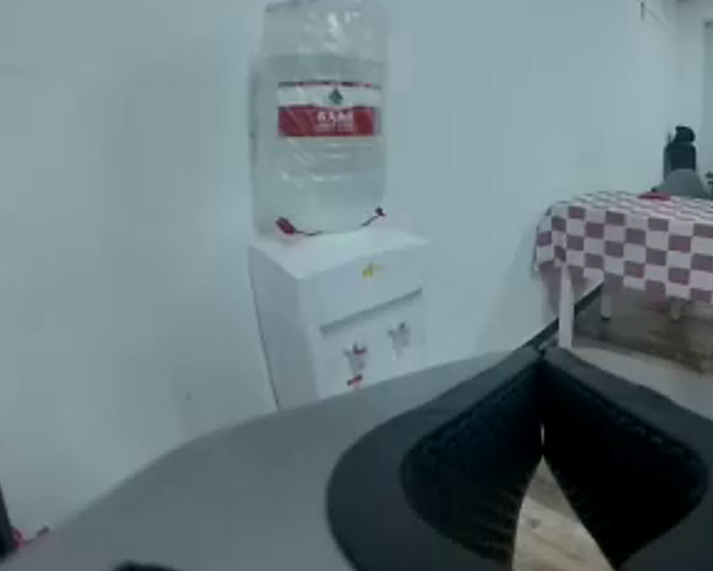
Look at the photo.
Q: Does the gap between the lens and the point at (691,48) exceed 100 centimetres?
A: Yes.
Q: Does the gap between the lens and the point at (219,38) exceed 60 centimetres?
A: Yes.
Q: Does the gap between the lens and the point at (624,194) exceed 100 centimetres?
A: Yes.
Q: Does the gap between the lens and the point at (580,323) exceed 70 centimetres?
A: Yes.
